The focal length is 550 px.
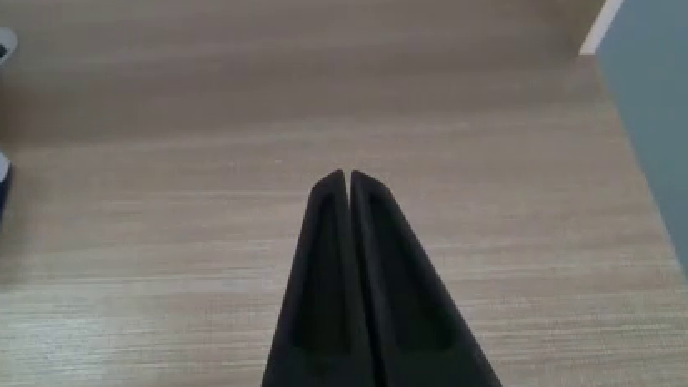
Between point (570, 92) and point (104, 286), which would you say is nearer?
point (104, 286)

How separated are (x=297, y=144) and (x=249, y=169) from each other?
4.6 cm

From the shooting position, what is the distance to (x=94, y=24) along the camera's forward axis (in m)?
0.52

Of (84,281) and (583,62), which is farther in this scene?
(583,62)

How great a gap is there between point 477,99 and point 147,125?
0.29 metres

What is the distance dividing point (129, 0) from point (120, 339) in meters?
0.34

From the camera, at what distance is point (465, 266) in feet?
1.34

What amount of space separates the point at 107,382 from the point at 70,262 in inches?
3.86

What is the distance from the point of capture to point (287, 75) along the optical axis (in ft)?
1.62

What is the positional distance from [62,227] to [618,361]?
1.364 ft

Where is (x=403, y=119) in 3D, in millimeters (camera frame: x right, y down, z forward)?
(50, -63, 473)

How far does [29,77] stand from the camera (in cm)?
48.1

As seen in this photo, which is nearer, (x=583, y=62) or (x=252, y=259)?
(x=252, y=259)

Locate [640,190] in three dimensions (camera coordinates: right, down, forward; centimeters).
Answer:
(23.3, -0.1, 45.0)

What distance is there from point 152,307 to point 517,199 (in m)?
0.29

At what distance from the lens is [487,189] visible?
0.44m

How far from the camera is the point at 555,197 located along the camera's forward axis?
0.44m

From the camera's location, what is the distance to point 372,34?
20.57 inches

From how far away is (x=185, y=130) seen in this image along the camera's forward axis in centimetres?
45.8

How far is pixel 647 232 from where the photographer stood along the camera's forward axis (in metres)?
0.43

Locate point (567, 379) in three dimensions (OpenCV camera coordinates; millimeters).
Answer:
(149, 125, 371)
